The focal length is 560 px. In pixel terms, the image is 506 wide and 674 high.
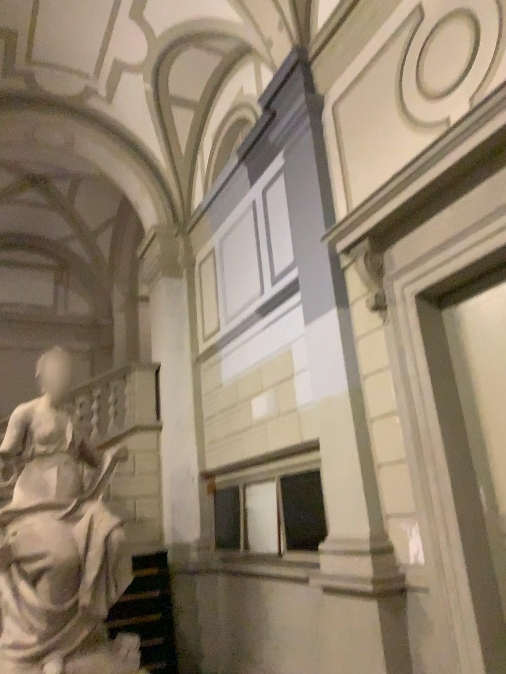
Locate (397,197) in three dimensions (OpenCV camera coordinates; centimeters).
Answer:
(106, -97, 410)

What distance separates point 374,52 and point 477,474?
3589 mm

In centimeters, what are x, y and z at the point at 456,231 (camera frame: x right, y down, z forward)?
(140, -67, 385)

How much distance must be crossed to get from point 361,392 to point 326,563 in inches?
54.8

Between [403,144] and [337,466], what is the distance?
8.59 ft

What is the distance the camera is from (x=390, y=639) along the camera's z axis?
402 centimetres

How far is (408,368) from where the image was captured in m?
4.17

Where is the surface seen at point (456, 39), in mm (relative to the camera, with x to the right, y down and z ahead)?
(1438, -2049, 3969)

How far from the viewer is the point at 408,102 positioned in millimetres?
4324

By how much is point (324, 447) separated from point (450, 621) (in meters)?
1.59

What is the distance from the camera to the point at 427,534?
388cm

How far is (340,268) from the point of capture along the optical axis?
4.95 meters

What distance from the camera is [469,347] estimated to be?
13.2 ft

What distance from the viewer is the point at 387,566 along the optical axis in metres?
4.17

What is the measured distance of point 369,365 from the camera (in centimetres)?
458

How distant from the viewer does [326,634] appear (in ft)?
15.0
